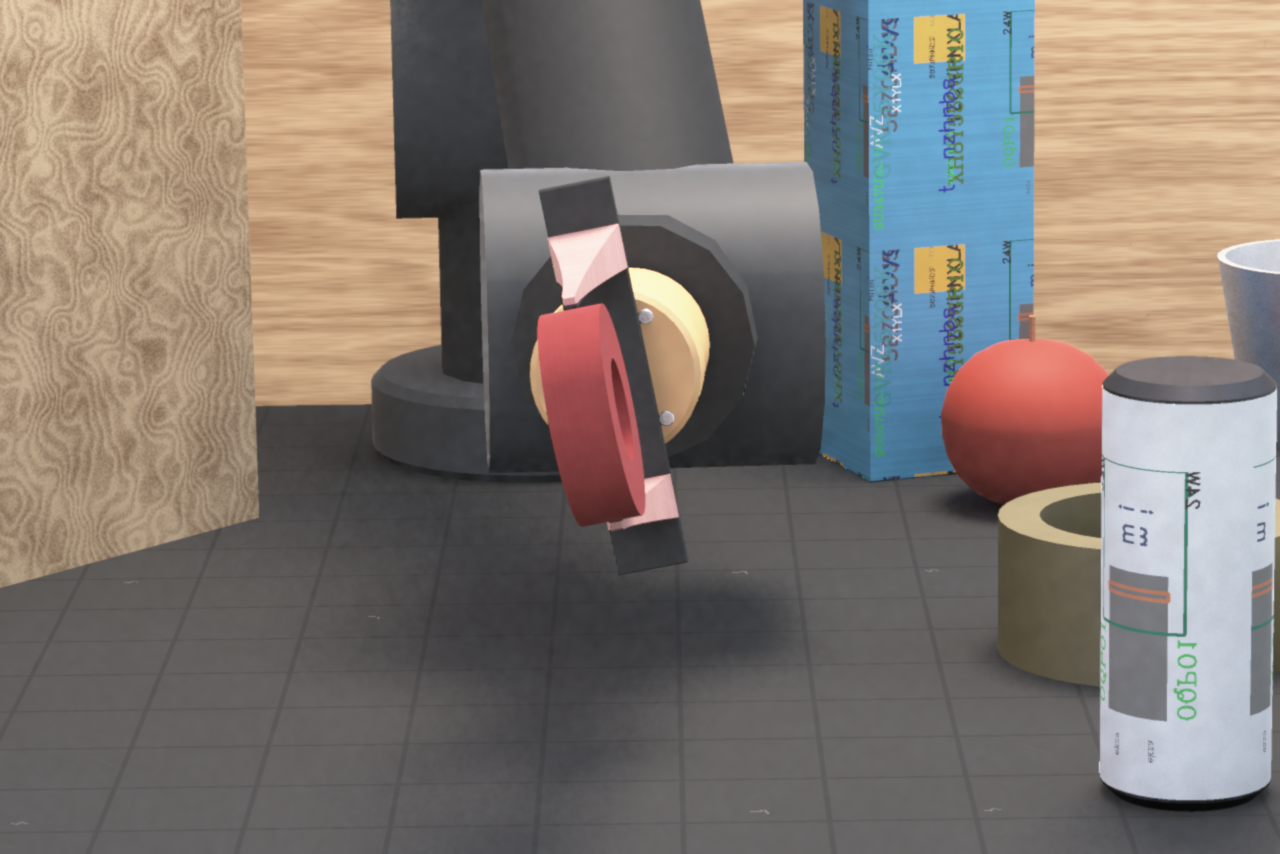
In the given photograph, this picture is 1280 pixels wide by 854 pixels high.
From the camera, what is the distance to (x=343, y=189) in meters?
2.230

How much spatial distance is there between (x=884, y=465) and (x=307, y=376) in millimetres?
528

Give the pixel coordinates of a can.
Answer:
(1187, 582)

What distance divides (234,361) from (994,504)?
307 mm

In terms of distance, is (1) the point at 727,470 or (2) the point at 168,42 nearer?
(2) the point at 168,42

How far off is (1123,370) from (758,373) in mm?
209

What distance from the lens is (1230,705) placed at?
134.6 cm

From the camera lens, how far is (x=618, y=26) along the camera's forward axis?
1.612m

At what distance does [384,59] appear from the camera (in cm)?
221.6

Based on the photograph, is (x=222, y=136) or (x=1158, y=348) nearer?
(x=222, y=136)

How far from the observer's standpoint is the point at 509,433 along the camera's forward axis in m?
1.539

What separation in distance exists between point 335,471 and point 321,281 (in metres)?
0.418

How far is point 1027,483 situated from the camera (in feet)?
5.653

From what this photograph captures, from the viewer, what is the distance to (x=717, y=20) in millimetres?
2211

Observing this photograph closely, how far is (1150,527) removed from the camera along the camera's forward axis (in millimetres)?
1336

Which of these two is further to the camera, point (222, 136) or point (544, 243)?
point (222, 136)

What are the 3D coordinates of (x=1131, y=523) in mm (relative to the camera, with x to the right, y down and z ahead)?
(150, 29, 1340)

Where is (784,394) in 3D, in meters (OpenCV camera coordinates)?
(0.050, -0.011, 1.533)
